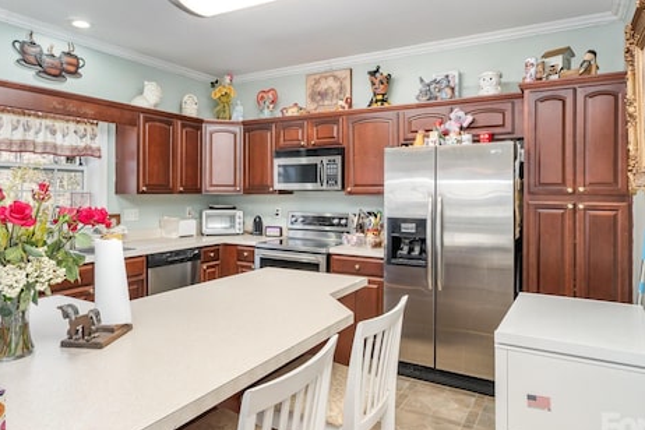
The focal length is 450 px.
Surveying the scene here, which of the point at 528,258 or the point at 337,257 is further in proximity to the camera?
the point at 337,257

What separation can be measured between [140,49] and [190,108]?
752 mm

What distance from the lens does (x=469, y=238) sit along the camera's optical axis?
10.9ft

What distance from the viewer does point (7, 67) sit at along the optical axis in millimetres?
3186

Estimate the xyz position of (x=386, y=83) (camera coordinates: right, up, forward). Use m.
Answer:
(0.57, 1.20, 4.09)

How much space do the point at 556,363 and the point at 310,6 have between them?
2.59m

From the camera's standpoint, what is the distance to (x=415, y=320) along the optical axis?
11.5ft

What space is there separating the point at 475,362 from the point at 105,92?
12.3 feet

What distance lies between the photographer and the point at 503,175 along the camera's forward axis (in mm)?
3196

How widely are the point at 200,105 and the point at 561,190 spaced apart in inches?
143

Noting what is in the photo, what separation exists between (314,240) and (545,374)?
297 cm

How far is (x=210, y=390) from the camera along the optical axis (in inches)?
44.7

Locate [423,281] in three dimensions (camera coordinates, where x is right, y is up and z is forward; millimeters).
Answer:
(755, -493, 3462)

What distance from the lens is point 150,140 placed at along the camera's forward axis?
4.01 meters

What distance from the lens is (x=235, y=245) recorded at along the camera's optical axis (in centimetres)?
441

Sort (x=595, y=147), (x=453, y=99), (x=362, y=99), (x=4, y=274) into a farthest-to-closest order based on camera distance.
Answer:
(x=362, y=99) → (x=453, y=99) → (x=595, y=147) → (x=4, y=274)

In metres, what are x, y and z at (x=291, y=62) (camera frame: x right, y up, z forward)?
(-0.32, 1.55, 4.49)

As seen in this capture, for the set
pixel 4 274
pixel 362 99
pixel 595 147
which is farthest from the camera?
pixel 362 99

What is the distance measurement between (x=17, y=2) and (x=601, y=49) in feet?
13.7

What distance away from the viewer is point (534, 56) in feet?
11.9

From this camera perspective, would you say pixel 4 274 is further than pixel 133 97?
No

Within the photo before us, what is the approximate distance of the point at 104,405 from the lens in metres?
1.04
